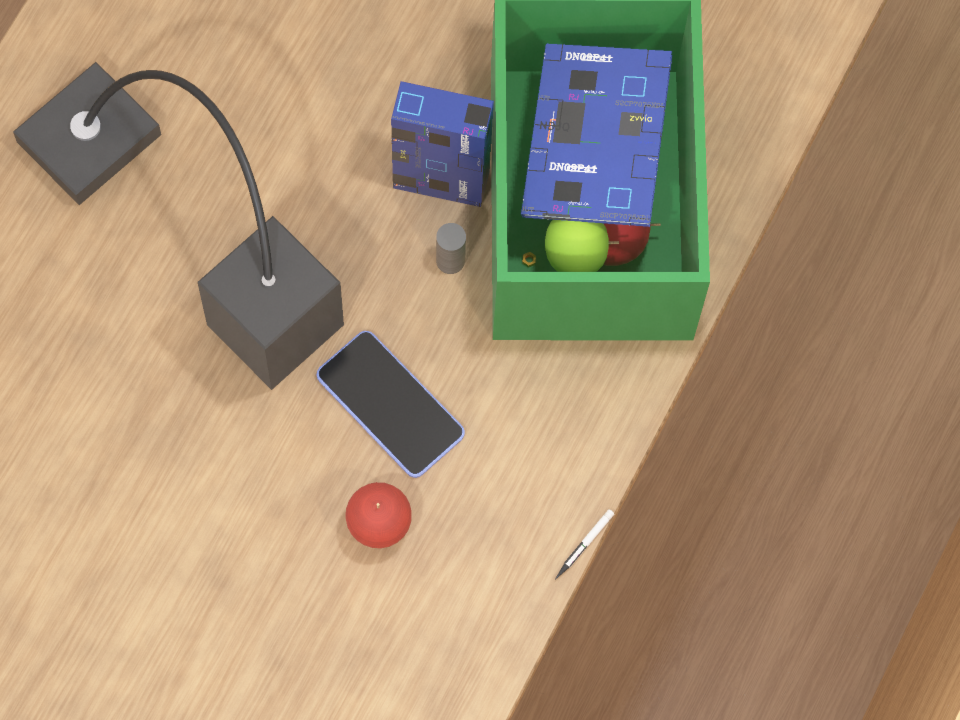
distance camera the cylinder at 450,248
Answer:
9.0 ft.
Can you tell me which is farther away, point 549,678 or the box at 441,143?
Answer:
Point 549,678.
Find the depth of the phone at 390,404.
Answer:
9.0 ft.
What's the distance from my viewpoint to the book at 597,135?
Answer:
8.9 ft.
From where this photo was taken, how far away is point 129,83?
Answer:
9.0 ft.
